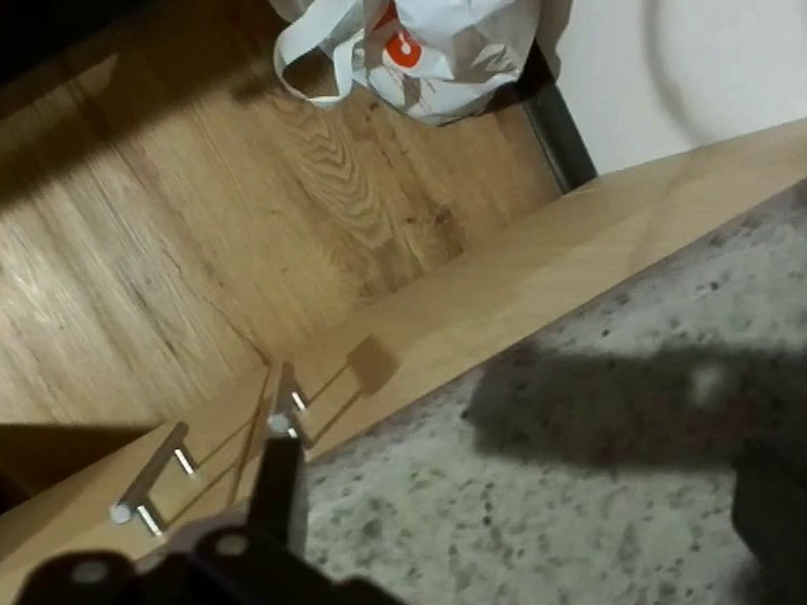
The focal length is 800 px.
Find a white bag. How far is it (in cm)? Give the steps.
Location: (385, 34)
Endpoints: (274, 59), (526, 59)
Span in the image = 526 - 274 = 252 px
Actual span ≈ 25.6 cm
Distance = focal length * actual span / span in the image = 800 * 25.6 / 252 = 81.3 cm
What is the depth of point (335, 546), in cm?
23.9
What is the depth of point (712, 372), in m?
0.243
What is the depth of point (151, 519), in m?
0.436
